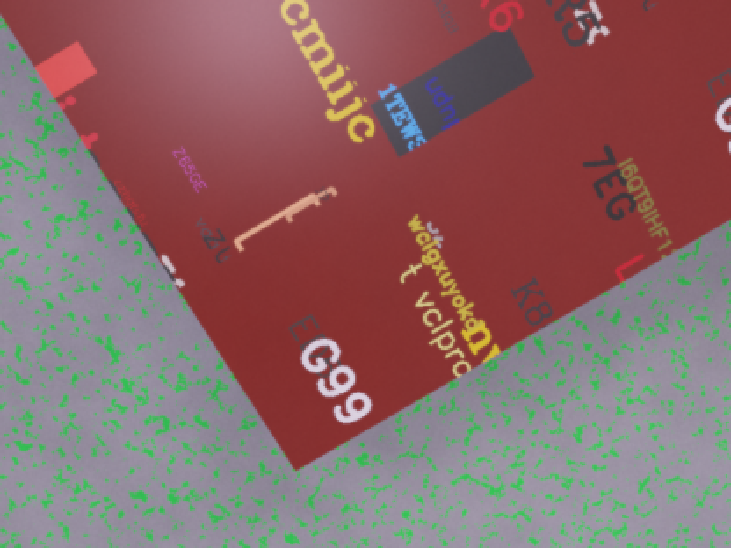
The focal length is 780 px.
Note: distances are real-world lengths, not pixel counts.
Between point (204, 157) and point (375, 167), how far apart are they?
0.037 metres

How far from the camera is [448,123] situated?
6.73 inches

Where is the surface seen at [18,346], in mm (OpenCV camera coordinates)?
(-88, 19, 195)

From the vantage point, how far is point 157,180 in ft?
0.548

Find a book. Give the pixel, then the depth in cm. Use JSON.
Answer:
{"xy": [450, 100], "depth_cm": 17.0}

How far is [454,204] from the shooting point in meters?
0.174

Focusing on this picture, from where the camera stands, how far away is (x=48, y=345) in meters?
0.196

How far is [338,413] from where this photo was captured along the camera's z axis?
0.586 ft

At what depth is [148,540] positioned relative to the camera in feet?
0.677

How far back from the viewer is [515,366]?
209 millimetres

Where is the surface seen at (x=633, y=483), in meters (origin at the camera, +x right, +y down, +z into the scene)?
(0.075, 0.059, 0.217)

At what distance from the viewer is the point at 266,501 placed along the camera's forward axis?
208mm
